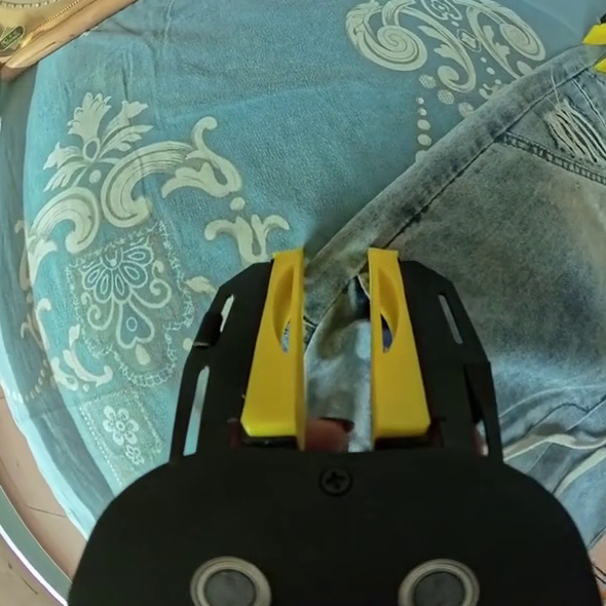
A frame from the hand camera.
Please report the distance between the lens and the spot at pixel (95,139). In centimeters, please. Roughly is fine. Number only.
22
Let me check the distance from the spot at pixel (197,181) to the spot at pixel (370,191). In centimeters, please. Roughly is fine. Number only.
14
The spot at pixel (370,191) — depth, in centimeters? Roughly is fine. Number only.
21
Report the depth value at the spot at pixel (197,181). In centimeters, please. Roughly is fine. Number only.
22
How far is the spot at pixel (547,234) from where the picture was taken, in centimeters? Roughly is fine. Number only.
18
